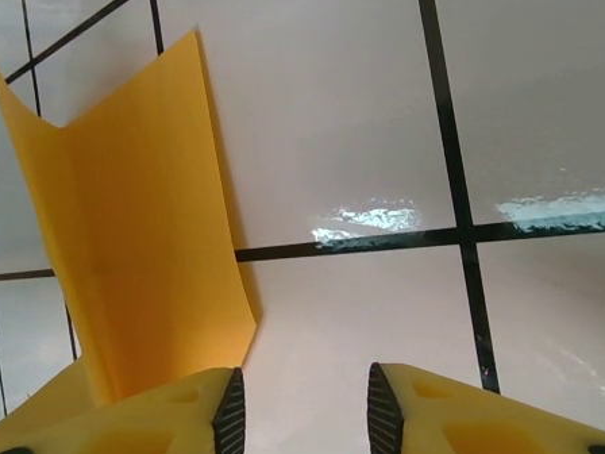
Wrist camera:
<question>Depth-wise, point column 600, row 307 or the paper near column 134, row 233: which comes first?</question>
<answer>point column 600, row 307</answer>
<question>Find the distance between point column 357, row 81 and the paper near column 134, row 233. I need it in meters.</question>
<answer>0.114</answer>
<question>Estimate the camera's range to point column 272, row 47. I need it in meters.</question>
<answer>0.151</answer>
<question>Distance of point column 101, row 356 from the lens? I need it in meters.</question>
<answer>0.216</answer>
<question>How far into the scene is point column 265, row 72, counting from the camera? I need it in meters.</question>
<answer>0.154</answer>
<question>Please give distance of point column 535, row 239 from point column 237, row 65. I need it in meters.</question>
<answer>0.099</answer>
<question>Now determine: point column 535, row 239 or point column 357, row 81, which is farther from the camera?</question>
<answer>point column 357, row 81</answer>
